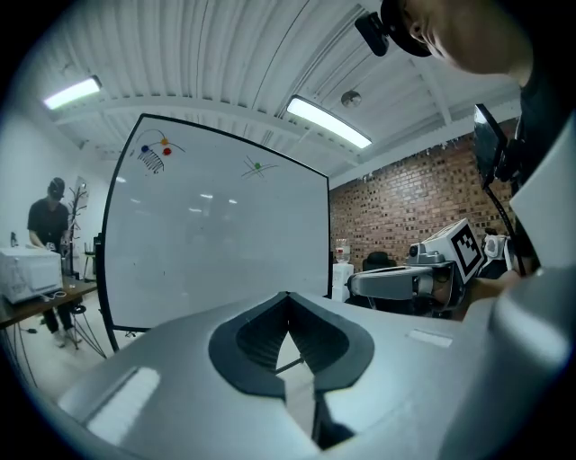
Operator: Can you tell me which is farther away, the green magnet located at x=258, y=166 or the point at x=202, y=255?
Robot: That's the green magnet located at x=258, y=166.
Operator: whats closer to the camera the point at x=393, y=225 or the point at x=274, y=292
Robot: The point at x=274, y=292.
Operator: I want to know how far the point at x=313, y=165 is from the green magnet located at x=258, y=166. (Unit: m) A rough figure will do.
Robot: I get 2.5 metres.
Operator: How far off is the point at x=303, y=190 from whoever took this picture, in m? A rough figure will do.
Robot: It's roughly 0.8 metres from the lens.
Operator: Of the point at x=372, y=168 and the point at x=313, y=165, which is a longer way from the camera?
Robot: The point at x=313, y=165 is the more distant one.
Operator: how far away is the point at x=353, y=200 from the camera in this shot
(Unit: m) A rough figure will do.
Robot: It's roughly 2.5 metres from the lens.
